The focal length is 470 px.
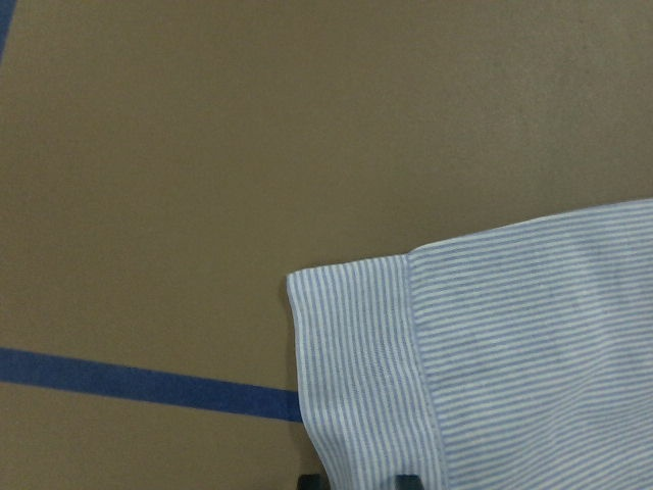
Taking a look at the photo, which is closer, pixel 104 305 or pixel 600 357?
pixel 104 305

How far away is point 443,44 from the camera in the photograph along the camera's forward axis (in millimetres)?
178

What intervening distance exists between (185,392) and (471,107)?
144 millimetres

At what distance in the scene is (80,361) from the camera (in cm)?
14.8

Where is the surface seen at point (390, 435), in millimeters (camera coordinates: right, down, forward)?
(21, 61, 154)

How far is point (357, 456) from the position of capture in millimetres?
151

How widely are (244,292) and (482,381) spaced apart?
8.8 centimetres

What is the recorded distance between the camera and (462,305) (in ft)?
0.565

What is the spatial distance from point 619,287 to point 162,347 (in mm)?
173

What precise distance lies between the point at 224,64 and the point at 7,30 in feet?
0.218

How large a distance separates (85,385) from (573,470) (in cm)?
17.3

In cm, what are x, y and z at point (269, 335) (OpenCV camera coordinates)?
(-1.9, 3.0, 16.0)

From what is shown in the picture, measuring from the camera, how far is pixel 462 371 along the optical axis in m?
0.165

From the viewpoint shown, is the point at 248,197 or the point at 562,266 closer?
the point at 248,197

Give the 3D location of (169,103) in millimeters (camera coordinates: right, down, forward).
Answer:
(-52, -47, 156)

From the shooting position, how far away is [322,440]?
0.154 meters

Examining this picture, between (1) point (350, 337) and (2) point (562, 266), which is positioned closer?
(1) point (350, 337)

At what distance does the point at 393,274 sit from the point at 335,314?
0.083ft

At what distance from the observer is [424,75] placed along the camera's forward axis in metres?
0.176

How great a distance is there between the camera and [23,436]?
144 mm

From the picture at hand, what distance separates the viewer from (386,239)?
6.73 inches
